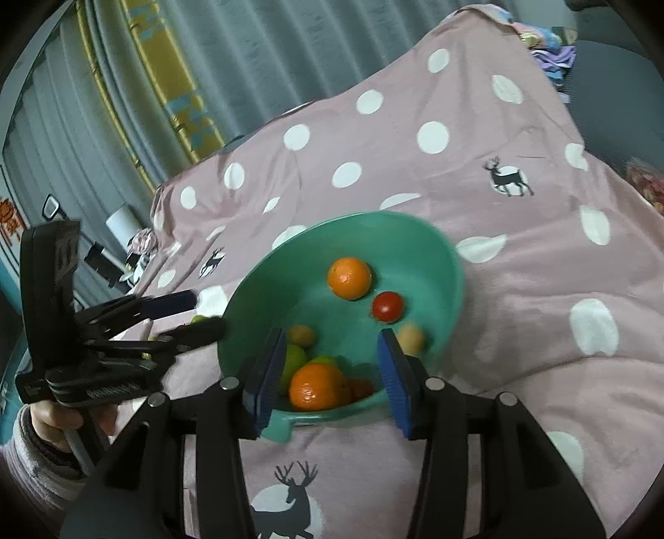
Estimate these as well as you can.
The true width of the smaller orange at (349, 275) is 46 mm.
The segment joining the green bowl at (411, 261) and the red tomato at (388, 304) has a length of 50 mm.
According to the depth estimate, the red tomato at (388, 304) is 226 mm from the camera.
